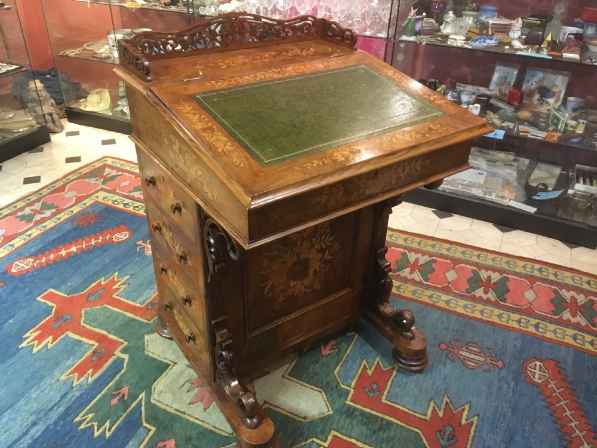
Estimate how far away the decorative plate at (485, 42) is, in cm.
300.2
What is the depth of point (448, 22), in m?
3.137
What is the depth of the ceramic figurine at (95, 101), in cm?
442.6
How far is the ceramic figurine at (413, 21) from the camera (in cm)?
315.0
